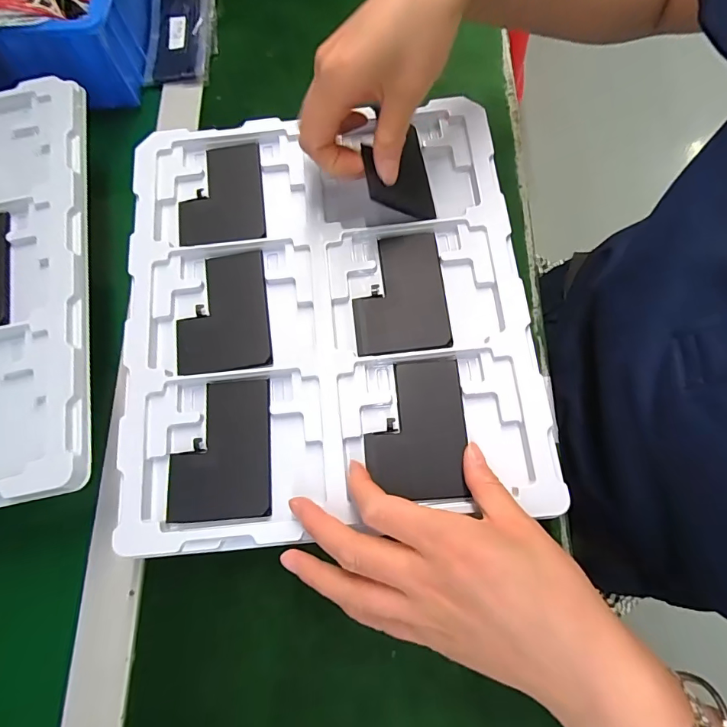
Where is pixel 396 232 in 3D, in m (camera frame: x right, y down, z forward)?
(0.025, -0.098, 0.323)

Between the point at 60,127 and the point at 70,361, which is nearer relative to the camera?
the point at 70,361

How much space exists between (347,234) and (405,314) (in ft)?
0.245

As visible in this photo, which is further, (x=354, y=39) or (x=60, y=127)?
(x=60, y=127)

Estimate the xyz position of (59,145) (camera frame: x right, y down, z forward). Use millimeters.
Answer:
(-227, -163, 324)

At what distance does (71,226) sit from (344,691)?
0.361 m

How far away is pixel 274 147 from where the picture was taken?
35.5 cm

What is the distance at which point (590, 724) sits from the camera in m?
0.193

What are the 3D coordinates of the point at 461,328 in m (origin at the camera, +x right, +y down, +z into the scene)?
(0.069, -0.024, 0.305)

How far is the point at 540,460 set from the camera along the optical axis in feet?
0.890

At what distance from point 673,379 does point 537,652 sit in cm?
14.8

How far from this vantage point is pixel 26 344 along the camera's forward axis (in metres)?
0.281

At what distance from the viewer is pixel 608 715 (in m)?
0.190

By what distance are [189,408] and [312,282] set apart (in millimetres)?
123

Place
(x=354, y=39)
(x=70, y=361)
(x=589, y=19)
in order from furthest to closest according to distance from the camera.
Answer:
(x=589, y=19) → (x=70, y=361) → (x=354, y=39)

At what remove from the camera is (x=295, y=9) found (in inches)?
17.58

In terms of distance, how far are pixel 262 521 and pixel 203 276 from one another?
0.182 meters

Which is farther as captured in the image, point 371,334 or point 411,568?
point 371,334

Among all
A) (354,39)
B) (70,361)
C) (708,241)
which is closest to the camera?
(708,241)

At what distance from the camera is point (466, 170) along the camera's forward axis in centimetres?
34.0

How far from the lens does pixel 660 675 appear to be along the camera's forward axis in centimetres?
19.1

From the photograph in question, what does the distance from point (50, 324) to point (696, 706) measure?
0.407 meters

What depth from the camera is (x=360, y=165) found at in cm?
29.5
